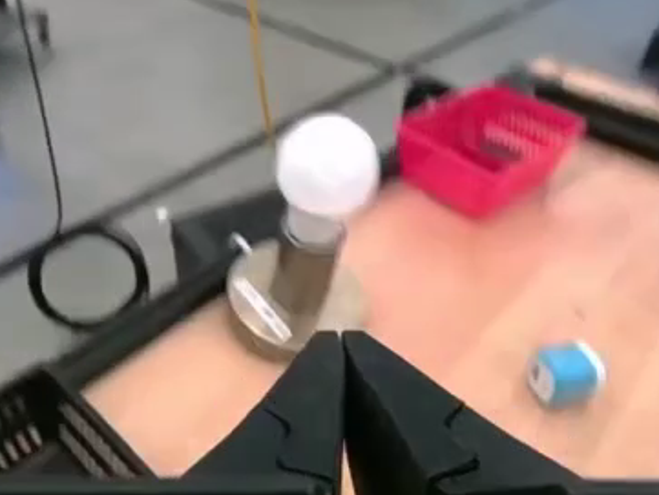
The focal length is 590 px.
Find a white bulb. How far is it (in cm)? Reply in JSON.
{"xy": [325, 156], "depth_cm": 31.3}
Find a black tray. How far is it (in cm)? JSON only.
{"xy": [30, 430], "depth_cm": 32.4}
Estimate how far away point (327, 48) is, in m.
2.995
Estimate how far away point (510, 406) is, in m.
0.369
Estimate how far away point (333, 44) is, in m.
3.037
